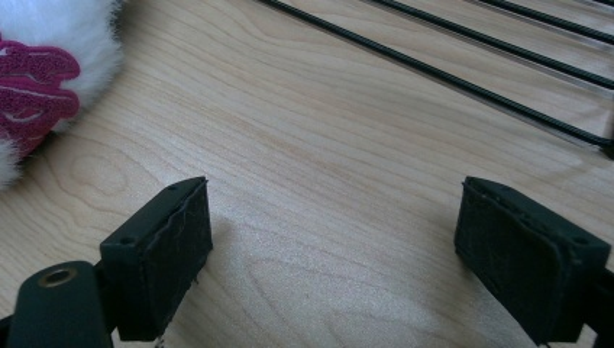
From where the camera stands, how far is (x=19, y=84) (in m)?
0.107

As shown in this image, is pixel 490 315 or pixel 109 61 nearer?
pixel 490 315

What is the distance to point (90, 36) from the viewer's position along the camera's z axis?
0.127 meters

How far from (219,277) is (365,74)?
10.0cm

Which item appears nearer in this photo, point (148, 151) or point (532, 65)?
point (148, 151)

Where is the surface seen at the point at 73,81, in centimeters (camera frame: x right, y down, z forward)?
(-9.2, -3.6, 12.3)

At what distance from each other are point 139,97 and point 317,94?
2.93 inches

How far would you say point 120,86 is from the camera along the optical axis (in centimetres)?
13.4

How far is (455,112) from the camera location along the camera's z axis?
0.413ft

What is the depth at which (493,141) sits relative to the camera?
11.9 centimetres

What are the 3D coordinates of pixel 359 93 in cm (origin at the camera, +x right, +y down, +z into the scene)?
(2.2, -3.3, 13.1)

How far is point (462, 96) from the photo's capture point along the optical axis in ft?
0.427

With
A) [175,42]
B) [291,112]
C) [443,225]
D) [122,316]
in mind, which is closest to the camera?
[122,316]

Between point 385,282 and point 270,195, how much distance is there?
0.153 feet

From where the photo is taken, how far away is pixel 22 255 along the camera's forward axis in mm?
99

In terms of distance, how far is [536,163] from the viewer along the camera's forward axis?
0.114 metres

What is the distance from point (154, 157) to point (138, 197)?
0.017 m

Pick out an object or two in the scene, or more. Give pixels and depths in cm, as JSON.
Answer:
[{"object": "logo", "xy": [34, 87], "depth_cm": 11.0}]
